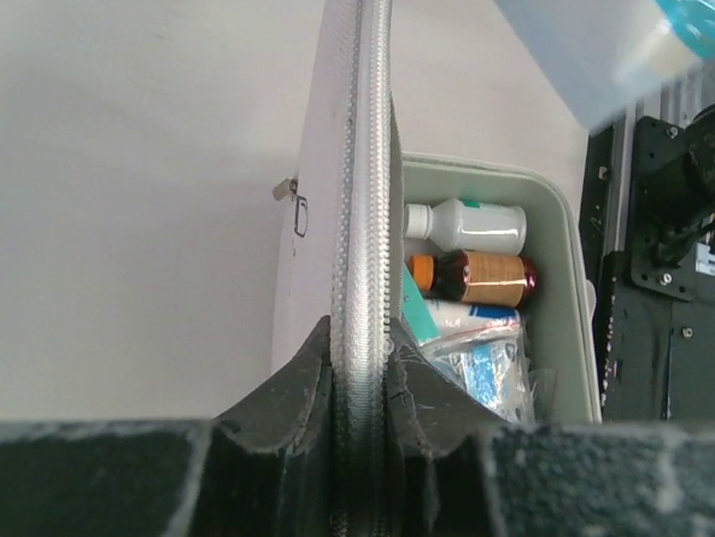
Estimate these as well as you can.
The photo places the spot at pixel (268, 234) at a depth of 18 inches.
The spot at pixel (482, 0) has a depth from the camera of 23 inches.
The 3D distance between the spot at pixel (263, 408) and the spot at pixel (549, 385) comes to 15 inches.
